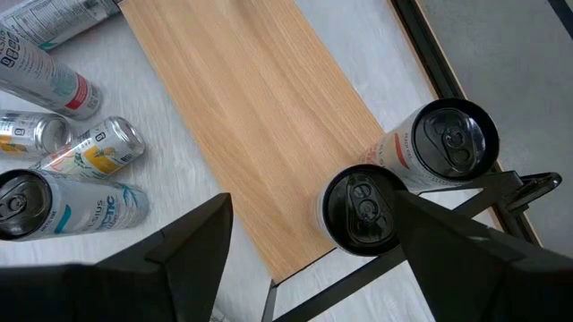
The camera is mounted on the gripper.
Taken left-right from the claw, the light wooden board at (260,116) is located 3.9 centimetres to the left.
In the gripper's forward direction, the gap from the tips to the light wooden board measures 24.6 centimetres.
